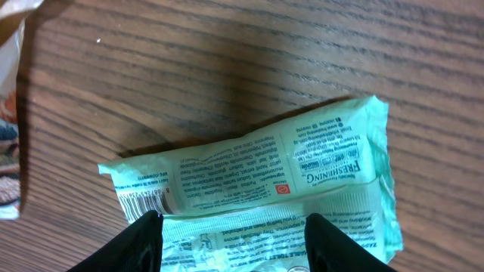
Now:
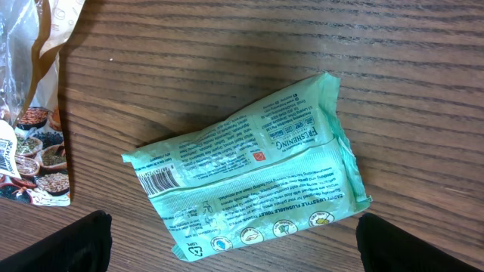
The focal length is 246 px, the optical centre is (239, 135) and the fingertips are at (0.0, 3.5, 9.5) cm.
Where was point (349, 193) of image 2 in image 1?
[383, 241]
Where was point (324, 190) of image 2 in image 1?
[355, 236]
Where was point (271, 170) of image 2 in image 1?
[293, 206]
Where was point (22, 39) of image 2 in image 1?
out of view
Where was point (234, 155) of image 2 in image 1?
[253, 185]
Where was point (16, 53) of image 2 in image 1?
out of view
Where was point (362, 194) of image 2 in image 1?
[397, 243]
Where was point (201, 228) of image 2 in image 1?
[194, 266]
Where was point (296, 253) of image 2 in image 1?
out of view
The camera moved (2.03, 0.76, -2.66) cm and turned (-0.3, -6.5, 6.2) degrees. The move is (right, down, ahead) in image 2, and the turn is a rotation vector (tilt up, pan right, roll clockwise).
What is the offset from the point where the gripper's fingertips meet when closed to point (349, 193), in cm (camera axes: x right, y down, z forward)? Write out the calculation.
In image 1: (383, 241)
Lens distortion: small
Corrected for the turn = (383, 241) rotated by (0.3, 6.5, -6.2) degrees = (435, 229)
Disparity in x = 435 - 349 = 86 px
Pixels from centre = 435 - 239 = 196 px
Depth = (focal length · move right - pixels from centre · move ahead) / disparity = (246 · 2.03 - 196 · (-2.66)) / 86 = (499.38 - (-521.36)) / 86 = 1020.74 / 86 = 11.9 cm
Right of the camera = (x - centre x) · depth / focal length = (349 - 239) · 11.9 / 246 = 5.3 cm
Down from the camera = (y - centre y) · depth / focal length = (193 - 135) · 11.9 / 246 = 2.8 cm
Offset = (right, down, depth) - fingertips = (5.3, 2.8, 11.9) - (0.0, 3.5, 9.5) = (5.3, -0.7, 2.4) cm
Between the fingers? no
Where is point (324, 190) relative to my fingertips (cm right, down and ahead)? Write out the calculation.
In image 1: (355, 236)
Lens distortion: small
Corrected for the turn = (355, 236) rotated by (0.3, 6.5, -6.2) degrees = (402, 226)
Disparity in x = 402 - 324 = 78 px
Pixels from centre = 402 - 239 = 163 px
Depth = (focal length · move right - pixels from centre · move ahead) / disparity = (246 · 2.03 - 163 · (-2.66)) / 78 = (499.38 - (-433.58)) / 78 = 932.96 / 78 = 12.0 cm
Right of the camera = (x - centre x) · depth / focal length = (324 - 239) · 12.0 / 246 = 4.1 cm
Down from the camera = (y - centre y) · depth / focal length = (190 - 135) · 12.0 / 246 = 2.7 cm
Offset = (right, down, depth) - fingertips = (4.1, 2.7, 12.0) - (0.0, 3.5, 9.5) = (4.1, -0.8, 2.5) cm
Between the fingers? no
